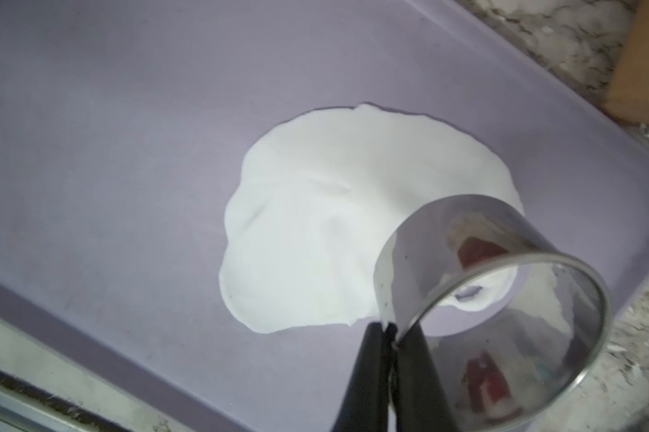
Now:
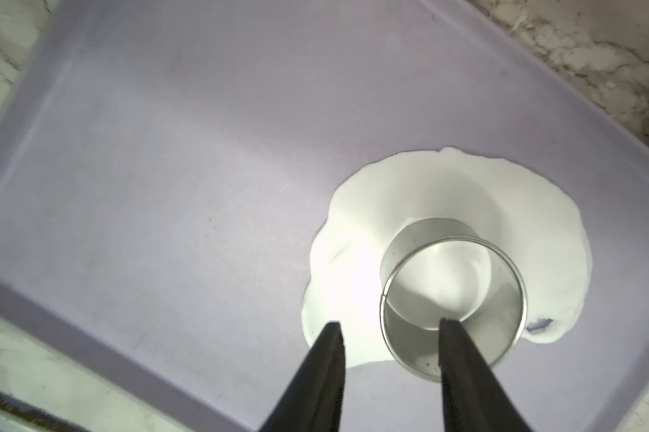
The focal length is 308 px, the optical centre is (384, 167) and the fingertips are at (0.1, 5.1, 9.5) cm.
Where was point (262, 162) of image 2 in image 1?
[170, 125]
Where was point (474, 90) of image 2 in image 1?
[390, 41]
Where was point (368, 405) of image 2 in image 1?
[294, 368]
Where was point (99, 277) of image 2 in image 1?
[25, 242]
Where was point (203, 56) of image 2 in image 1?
[102, 15]
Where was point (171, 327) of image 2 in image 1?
[97, 289]
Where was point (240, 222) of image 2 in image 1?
[154, 186]
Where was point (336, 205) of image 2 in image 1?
[248, 168]
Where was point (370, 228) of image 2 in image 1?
[284, 191]
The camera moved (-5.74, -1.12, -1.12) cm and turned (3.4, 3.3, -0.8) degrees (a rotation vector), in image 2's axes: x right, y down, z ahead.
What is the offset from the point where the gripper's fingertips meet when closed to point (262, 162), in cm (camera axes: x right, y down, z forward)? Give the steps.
In image 1: (170, 125)
Lens distortion: small
Corrected for the turn = (170, 125) rotated by (-3.4, -3.3, 0.8) degrees = (145, 139)
Shift in x = 145 - 262 = -117 px
Pixels from centre = 145 - 384 = -239 px
Depth = (focal length × move right - pixels from centre × move ahead) / shift = (308 × (-5.74) - (-239) × (-1.12)) / (-117) = (-1767.92 - 267.68) / (-117) = -2035.6 / (-117) = 17.4 cm
Right of the camera = (x - centre x) × depth / focal length = (262 - 384) × 17.4 / 308 = -6.9 cm
Down from the camera = (y - centre y) × depth / focal length = (162 - 167) × 17.4 / 308 = -0.3 cm
Offset = (right, down, depth) - fingertips = (-6.9, -0.3, 17.4) - (0.1, 5.1, 9.5) = (-7.0, -5.4, 7.9) cm
Between the fingers? no
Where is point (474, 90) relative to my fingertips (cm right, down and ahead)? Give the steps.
In image 1: (390, 41)
Lens distortion: small
Corrected for the turn = (390, 41) rotated by (-3.4, -3.3, 0.8) degrees = (374, 62)
Shift in x = 374 - 474 = -100 px
Pixels from centre = 374 - 384 = -10 px
Depth = (focal length × move right - pixels from centre × move ahead) / shift = (308 × (-5.74) - (-10) × (-1.12)) / (-100) = (-1767.92 - 11.2) / (-100) = -1779.12 / (-100) = 17.8 cm
Right of the camera ≈ 5.2 cm
Down from the camera ≈ -4.2 cm
Offset = (right, down, depth) - fingertips = (5.2, -4.2, 17.8) - (0.1, 5.1, 9.5) = (5.1, -9.3, 8.3) cm
Between the fingers? no
